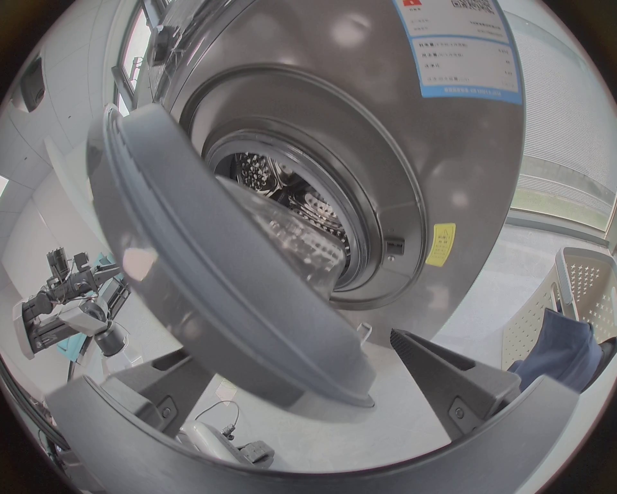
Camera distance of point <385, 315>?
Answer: The depth is 29 cm.
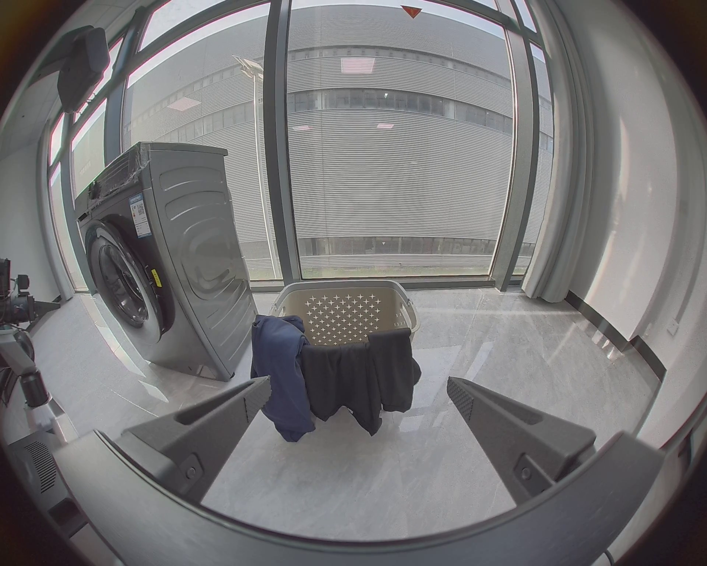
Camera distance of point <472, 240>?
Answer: The depth is 121 cm.
